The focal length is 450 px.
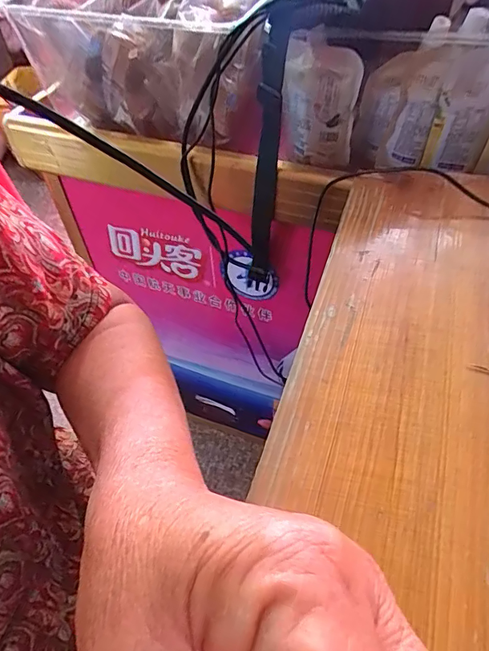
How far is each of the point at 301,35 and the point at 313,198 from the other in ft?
0.49

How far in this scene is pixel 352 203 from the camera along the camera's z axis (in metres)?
0.42

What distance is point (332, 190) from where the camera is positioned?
49.2 cm

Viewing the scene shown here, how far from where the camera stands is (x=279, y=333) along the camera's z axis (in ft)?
2.38

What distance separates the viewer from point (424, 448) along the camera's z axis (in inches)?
9.92

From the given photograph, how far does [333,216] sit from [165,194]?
0.22 metres

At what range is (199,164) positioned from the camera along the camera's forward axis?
53.4cm

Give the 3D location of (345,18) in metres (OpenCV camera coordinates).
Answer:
(0.091, -0.277, 0.420)

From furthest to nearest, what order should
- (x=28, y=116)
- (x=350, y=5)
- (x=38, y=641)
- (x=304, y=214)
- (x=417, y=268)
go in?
(x=28, y=116)
(x=304, y=214)
(x=350, y=5)
(x=417, y=268)
(x=38, y=641)

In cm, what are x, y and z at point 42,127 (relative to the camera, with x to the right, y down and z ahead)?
(-26.6, -26.0, 60.4)

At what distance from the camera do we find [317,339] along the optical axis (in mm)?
312

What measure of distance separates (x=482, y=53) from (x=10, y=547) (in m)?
0.53

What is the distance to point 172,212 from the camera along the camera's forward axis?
2.022ft

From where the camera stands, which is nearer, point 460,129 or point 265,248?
point 460,129

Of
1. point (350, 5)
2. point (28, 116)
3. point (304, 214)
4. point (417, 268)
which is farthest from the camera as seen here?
point (28, 116)

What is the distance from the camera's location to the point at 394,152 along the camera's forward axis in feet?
1.65

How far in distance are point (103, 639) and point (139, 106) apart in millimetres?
643

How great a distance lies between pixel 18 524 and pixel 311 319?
0.22 meters

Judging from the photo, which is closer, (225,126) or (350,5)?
(350,5)

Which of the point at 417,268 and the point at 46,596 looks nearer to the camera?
the point at 46,596

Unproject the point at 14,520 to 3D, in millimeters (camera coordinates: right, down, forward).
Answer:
(-128, 108, 246)

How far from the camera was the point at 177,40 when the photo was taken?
1.613 feet

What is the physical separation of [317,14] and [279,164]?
138 mm
